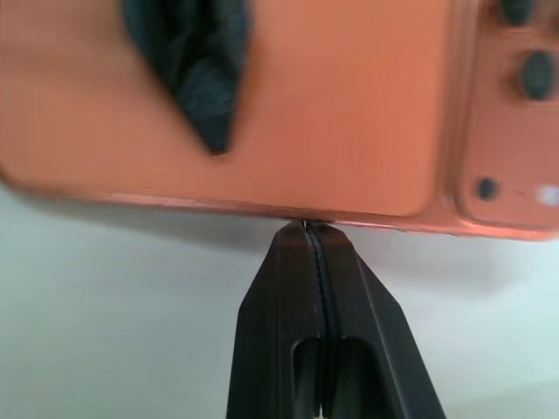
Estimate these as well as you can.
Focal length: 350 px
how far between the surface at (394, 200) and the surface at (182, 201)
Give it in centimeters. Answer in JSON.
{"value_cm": 6.0}
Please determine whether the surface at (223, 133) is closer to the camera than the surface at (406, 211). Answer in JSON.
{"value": true}
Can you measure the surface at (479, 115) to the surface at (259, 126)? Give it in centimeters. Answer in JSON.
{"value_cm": 6.1}
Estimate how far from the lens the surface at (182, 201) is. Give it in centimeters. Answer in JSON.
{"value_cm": 8.9}
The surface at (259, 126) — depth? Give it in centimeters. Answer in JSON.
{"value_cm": 8.7}
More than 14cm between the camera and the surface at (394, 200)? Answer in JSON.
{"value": false}
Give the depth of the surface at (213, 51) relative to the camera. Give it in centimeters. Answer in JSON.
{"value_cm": 7.8}
